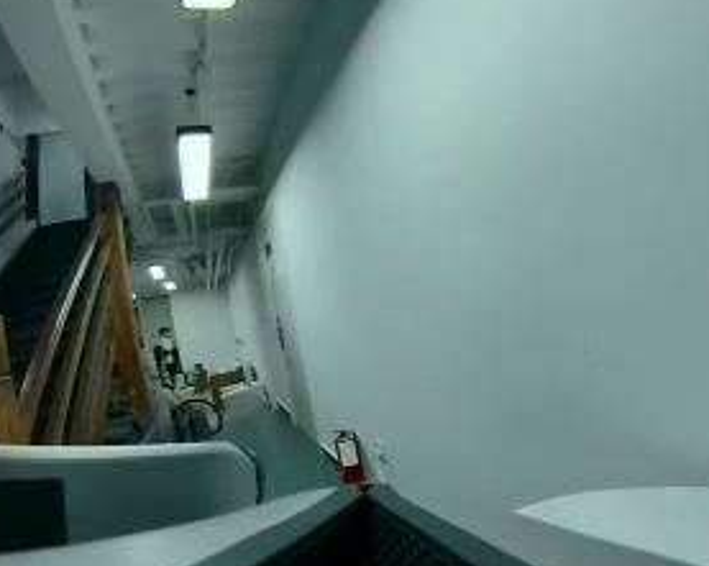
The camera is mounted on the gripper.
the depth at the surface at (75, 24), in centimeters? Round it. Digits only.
124
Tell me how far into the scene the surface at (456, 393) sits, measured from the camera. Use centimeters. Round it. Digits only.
112
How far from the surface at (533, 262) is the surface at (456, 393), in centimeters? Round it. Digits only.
51
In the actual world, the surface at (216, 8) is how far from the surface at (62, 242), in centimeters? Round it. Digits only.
363
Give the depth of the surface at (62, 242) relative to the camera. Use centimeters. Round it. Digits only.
358
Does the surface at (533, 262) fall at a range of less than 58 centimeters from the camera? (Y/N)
N.
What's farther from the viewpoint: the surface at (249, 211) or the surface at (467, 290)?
surface at (249, 211)
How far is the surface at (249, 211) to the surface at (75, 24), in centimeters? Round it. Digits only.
269
